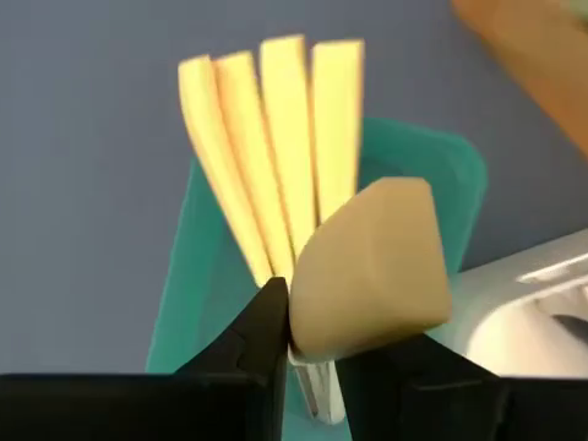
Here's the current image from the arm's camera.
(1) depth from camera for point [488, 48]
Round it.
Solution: 0.24 meters.
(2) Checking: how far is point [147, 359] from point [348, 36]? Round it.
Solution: 0.24 meters.
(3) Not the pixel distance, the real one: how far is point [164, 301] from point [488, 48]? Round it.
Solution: 0.25 meters.
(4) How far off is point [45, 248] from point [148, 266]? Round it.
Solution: 0.07 meters.
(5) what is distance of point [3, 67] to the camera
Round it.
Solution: 0.24 meters.
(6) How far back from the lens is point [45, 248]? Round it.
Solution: 0.25 meters.
